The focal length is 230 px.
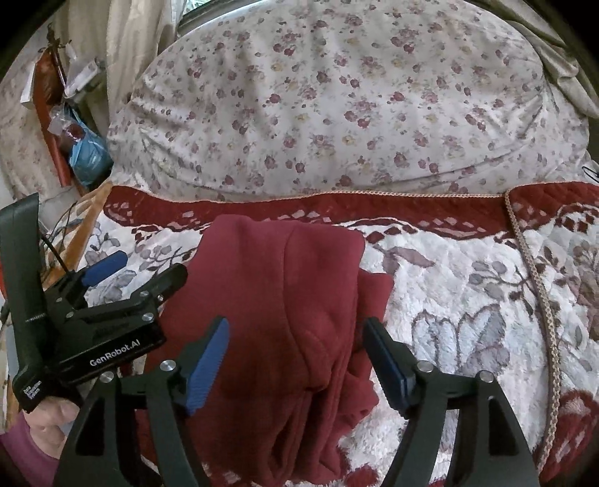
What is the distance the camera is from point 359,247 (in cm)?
20.5

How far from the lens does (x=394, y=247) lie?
281 mm

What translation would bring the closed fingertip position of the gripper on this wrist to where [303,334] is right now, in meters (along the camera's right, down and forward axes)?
(0.004, 0.015, 0.021)

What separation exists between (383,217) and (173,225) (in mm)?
420

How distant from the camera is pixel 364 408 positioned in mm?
135

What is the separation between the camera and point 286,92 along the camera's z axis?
0.39 metres

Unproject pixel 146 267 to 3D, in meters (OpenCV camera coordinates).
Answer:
(-0.271, 0.018, 0.355)

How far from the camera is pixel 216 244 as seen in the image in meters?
0.25

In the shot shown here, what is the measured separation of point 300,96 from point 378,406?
51.4cm

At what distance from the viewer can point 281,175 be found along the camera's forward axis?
45.4 cm

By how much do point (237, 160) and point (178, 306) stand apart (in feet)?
1.25

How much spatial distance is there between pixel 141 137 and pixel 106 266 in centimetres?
63.0

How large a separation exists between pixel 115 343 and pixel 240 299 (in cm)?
11.5

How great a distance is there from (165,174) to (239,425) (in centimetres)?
63.9

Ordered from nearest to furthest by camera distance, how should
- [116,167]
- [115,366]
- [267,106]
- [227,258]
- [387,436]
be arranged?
[115,366]
[387,436]
[227,258]
[267,106]
[116,167]

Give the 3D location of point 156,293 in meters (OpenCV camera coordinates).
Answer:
(-0.092, 0.023, 0.132)

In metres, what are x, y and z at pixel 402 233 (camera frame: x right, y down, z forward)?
(0.151, -0.034, 0.300)

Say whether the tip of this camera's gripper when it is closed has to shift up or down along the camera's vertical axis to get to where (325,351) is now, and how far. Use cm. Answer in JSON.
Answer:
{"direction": "down", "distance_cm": 2.6}

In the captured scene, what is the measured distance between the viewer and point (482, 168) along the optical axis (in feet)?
1.03

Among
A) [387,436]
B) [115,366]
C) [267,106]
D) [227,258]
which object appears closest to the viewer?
[115,366]

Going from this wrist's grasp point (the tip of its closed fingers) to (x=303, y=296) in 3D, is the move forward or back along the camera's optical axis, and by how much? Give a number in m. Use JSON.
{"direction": "forward", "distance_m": 0.048}

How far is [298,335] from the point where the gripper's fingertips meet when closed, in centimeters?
2.7

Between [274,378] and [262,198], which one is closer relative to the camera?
[274,378]

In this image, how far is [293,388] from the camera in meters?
0.13

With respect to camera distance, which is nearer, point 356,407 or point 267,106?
point 356,407

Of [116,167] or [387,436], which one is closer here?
[387,436]

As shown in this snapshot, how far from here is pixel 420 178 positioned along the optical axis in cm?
36.9
